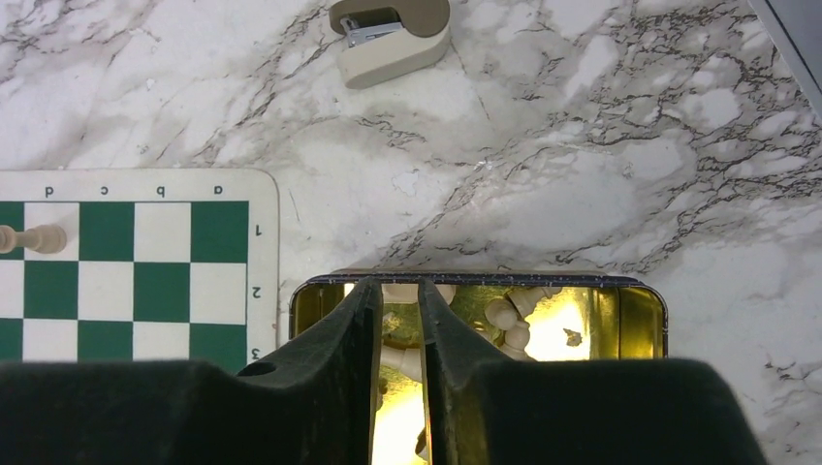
Compared with the fingertips, the board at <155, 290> sits off to the side by 15.4 centimetres to the left.
The depth at the board is 25.7 centimetres.
With respect to the fingers, the small pale wooden pawn at <41, 239> is located on the left.
To be level with the small pale wooden pawn at <41, 239>, the gripper must still advance 7.7 centimetres.
